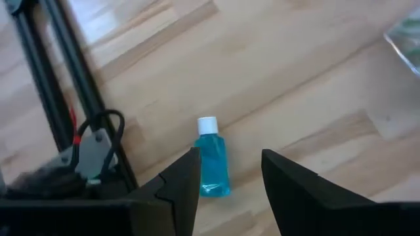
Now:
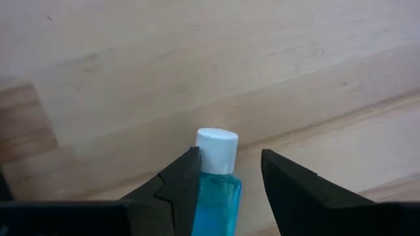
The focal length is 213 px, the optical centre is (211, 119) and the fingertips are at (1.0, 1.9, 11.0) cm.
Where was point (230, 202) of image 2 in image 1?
[219, 149]
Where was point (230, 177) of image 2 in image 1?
[216, 135]
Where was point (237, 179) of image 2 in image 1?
[221, 137]
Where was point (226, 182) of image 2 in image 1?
[214, 137]
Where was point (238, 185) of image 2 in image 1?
[222, 140]
